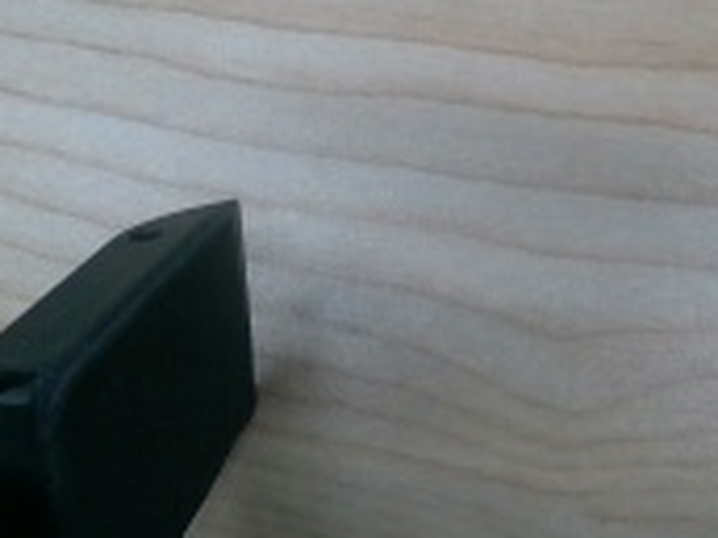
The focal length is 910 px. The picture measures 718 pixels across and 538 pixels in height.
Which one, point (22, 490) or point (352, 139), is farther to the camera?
point (352, 139)

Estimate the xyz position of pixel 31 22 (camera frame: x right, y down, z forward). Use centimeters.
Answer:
(-5.7, -4.4, 17.1)

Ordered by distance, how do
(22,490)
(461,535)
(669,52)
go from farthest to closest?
(669,52), (461,535), (22,490)

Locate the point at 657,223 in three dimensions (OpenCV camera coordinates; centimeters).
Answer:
(4.6, -0.7, 13.6)

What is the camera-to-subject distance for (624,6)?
0.502 ft

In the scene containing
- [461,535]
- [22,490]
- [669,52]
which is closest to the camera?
[22,490]

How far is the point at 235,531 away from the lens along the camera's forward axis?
13.0 cm

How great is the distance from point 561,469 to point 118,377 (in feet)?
0.23

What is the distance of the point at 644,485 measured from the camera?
0.399 ft

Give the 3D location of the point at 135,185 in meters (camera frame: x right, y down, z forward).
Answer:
(-0.035, -0.014, 0.154)

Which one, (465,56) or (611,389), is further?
(465,56)

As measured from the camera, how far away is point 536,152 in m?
0.14

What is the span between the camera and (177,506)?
88 mm

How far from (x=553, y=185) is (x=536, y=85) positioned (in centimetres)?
1.9

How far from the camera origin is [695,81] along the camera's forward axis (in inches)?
5.69

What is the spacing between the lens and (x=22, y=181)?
0.16 metres

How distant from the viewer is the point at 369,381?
0.441ft

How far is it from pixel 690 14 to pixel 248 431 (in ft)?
0.33

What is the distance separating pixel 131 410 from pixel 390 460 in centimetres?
5.7

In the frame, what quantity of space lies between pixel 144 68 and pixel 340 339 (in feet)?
0.20

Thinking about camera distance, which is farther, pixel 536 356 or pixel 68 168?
pixel 68 168

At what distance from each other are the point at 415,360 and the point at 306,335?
0.055ft

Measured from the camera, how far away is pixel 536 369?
131 mm
